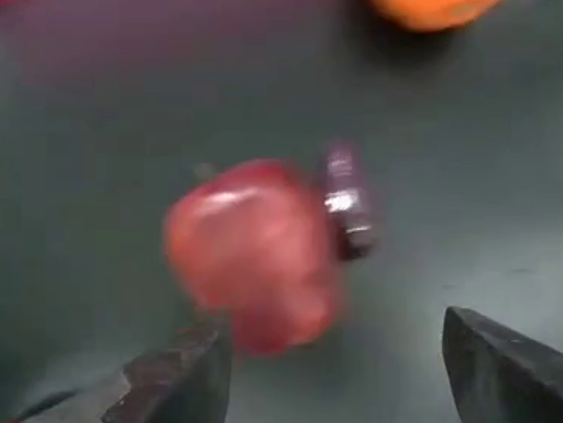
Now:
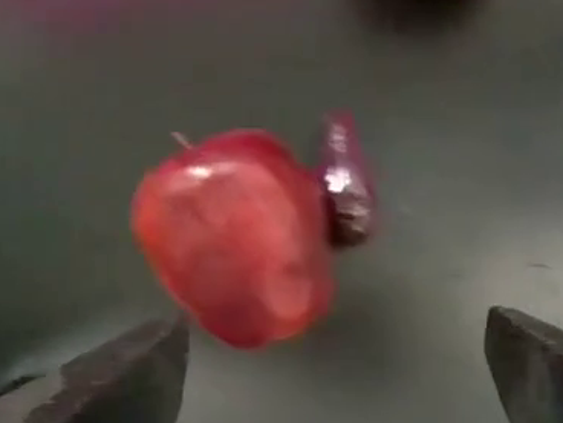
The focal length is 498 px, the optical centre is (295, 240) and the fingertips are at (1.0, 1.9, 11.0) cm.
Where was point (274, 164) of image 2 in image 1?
[289, 188]
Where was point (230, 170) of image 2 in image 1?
[252, 194]
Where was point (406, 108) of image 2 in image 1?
[399, 135]
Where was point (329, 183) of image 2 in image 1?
[331, 204]
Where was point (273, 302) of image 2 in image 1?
[291, 310]
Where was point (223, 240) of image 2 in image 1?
[249, 254]
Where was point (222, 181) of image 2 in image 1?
[246, 204]
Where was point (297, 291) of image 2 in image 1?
[312, 300]
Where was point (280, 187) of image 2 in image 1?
[297, 208]
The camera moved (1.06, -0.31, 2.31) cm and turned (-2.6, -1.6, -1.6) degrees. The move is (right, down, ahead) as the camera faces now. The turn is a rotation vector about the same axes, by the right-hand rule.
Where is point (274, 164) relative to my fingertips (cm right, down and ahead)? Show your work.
In image 1: (289, 188)
Lens distortion: small
With the camera's turn undone = (289, 188) rotated by (2.6, 1.6, 1.6) degrees = (305, 165)
Shift in x = 305 - 274 = 31 px
Pixels from centre = 305 - 295 = 10 px
Depth = (focal length * move right - pixels from centre * move ahead) / shift = (498 * 1.06 - 10 * 2.31) / 31 = (527.88 - 23.1) / 31 = 504.78 / 31 = 16.3 cm
Right of the camera = (x - centre x) * depth / focal length = (274 - 295) * 16.3 / 498 = -0.7 cm
Down from the camera = (y - centre y) * depth / focal length = (164 - 240) * 16.3 / 498 = -2.5 cm
From the fingertips = (right, down, depth) - fingertips = (-0.7, -2.5, 16.3) - (1.0, 1.9, 11.0) = (-1.7, -4.4, 5.3) cm
Would the fingertips close on that exact spot? no
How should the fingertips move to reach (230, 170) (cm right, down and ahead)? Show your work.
In image 1: (252, 194)
Lens distortion: small
With the camera's turn undone = (252, 194) rotated by (2.6, 1.6, 1.6) degrees = (267, 170)
Shift in x = 267 - 230 = 37 px
Pixels from centre = 267 - 295 = -28 px
Depth = (focal length * move right - pixels from centre * move ahead) / shift = (498 * 1.06 - (-28) * 2.31) / 37 = (527.88 - (-64.68)) / 37 = 592.56 / 37 = 16.0 cm
Right of the camera = (x - centre x) * depth / focal length = (230 - 295) * 16.0 / 498 = -2.1 cm
Down from the camera = (y - centre y) * depth / focal length = (170 - 240) * 16.0 / 498 = -2.2 cm
From the fingertips = (right, down, depth) - fingertips = (-2.1, -2.2, 16.0) - (1.0, 1.9, 11.0) = (-3.1, -4.1, 5.0) cm
Would the fingertips close on that exact spot? no
